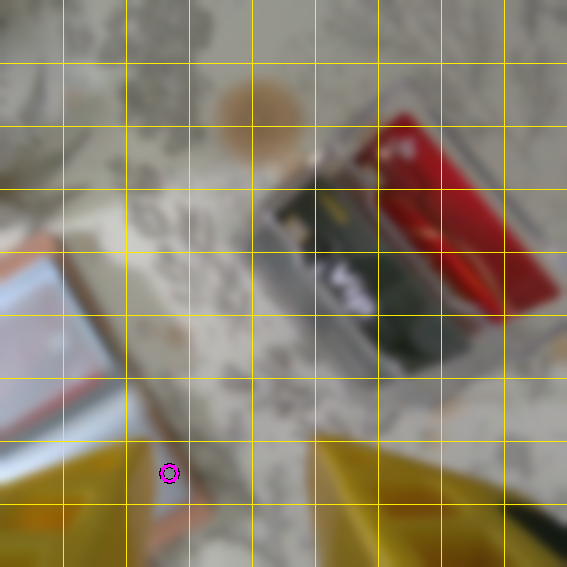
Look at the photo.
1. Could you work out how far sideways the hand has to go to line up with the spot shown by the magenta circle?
Measured left/right from the fingertips, the spot shown by the magenta circle sits 2.7 cm left.
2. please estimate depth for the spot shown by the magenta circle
The camera is separated from the spot shown by the magenta circle by 21.6 cm.
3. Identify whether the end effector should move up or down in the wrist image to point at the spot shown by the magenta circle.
Going by the hand-eye camera, the hand must shift toward the spot shown by the magenta circle down.
